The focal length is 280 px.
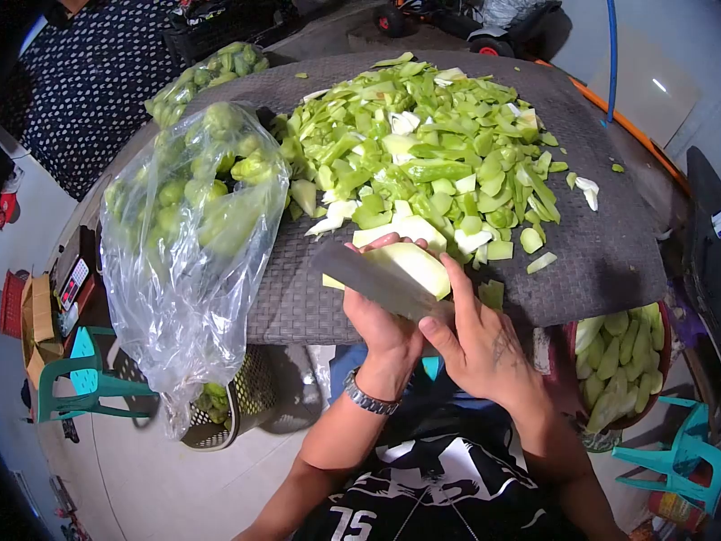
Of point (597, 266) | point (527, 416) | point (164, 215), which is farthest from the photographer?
point (164, 215)

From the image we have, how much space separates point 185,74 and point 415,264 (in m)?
1.307

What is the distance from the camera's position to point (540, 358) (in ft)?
2.051

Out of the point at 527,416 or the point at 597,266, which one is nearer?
the point at 527,416

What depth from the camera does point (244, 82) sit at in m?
0.604

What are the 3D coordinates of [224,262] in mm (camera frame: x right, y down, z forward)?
(-197, -11, 367)

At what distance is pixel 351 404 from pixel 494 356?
167 millimetres

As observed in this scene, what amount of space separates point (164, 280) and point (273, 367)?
32.69 inches

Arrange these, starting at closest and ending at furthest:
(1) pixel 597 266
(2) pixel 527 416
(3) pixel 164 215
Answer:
(2) pixel 527 416 < (1) pixel 597 266 < (3) pixel 164 215

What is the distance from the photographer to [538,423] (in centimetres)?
22.8

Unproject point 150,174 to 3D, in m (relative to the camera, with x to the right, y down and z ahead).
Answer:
(-0.335, -0.148, 0.327)

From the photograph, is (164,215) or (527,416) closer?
(527,416)

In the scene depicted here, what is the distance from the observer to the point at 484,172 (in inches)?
14.81

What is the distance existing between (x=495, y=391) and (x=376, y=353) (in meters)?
0.130

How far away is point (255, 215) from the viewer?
375mm

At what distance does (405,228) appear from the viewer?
0.372m

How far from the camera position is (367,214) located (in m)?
0.417

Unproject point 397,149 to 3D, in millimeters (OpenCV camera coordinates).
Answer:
(57, -198, 421)

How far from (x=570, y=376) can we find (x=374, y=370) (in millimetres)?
500

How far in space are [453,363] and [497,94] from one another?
53.4cm

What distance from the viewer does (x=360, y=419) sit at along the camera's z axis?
28.6 cm

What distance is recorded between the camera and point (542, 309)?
0.343 metres
